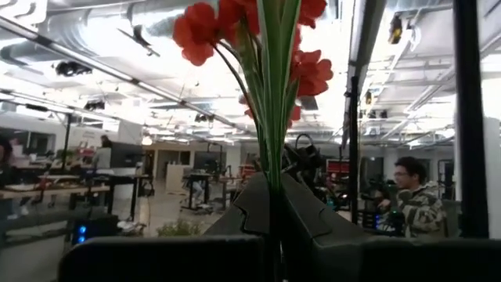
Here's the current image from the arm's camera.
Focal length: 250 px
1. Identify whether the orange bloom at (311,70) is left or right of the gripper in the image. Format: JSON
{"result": "right"}
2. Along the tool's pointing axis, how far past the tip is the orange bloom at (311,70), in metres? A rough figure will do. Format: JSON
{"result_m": 0.01}
